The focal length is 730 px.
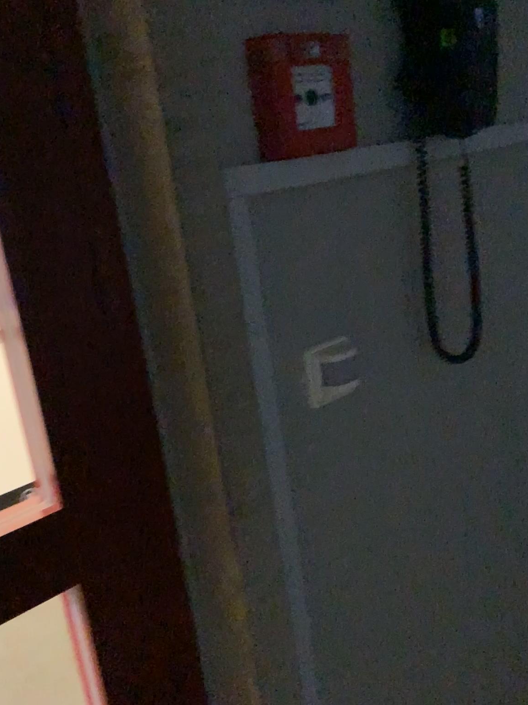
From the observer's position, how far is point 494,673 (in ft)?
4.57

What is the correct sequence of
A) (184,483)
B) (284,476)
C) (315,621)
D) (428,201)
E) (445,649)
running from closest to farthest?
(184,483)
(284,476)
(315,621)
(428,201)
(445,649)

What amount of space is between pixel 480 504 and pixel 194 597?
61 cm

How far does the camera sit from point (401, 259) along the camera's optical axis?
3.50 ft

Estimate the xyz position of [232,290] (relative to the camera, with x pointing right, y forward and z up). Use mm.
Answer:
(-35, 814, 68)

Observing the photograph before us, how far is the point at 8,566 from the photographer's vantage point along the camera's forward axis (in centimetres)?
76

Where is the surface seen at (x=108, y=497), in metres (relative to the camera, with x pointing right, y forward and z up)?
(-0.17, 0.82, -0.16)

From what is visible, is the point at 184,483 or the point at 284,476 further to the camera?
the point at 284,476

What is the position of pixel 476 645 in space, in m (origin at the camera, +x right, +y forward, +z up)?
(0.39, 1.34, -0.54)

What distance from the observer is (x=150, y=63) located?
2.41ft

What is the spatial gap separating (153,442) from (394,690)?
2.07ft

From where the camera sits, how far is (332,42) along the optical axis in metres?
0.89

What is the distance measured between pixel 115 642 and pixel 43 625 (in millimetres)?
1836

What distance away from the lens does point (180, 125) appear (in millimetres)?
750

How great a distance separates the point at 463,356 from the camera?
3.96ft

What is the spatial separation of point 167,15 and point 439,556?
0.93 metres

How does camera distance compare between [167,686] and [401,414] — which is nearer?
[167,686]

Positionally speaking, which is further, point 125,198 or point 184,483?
point 184,483

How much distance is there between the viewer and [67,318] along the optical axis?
77 centimetres

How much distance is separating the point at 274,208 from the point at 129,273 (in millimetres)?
206

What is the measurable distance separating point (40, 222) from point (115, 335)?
0.15m

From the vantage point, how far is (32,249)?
732 mm

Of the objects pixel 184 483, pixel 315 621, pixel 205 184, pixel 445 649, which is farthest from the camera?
pixel 445 649
